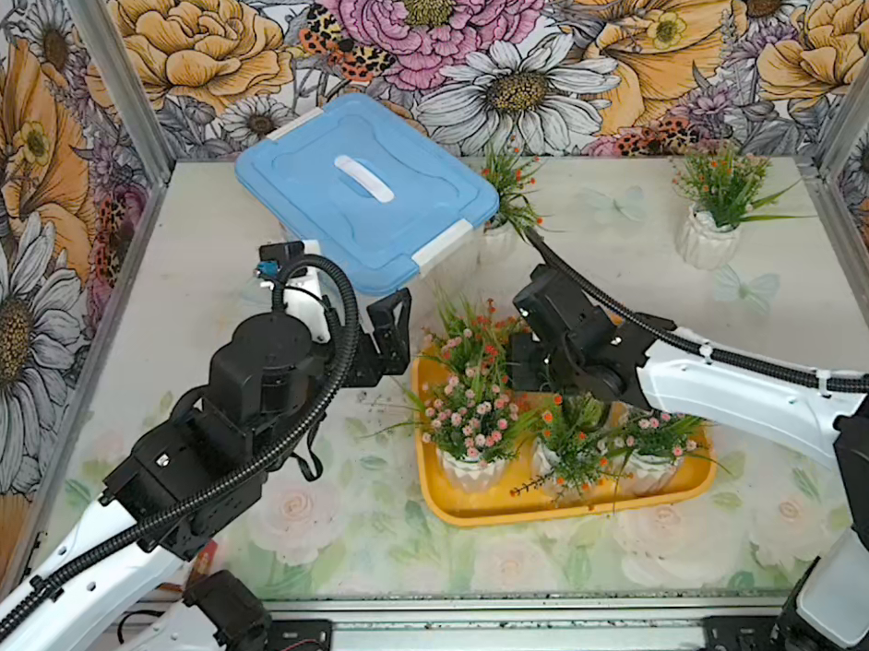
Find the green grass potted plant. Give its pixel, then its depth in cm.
(721, 183), 104.8 cm
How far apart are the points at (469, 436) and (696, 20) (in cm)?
71.5
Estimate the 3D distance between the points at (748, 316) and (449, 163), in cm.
50.0
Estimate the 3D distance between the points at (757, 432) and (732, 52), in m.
0.740
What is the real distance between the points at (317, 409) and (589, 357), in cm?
28.1
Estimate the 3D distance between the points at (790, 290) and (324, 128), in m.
0.749
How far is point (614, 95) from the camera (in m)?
1.186
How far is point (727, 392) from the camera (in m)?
0.551
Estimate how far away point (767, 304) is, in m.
1.055
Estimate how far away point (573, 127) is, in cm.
123.8
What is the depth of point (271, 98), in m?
1.189
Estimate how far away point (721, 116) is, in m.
1.220
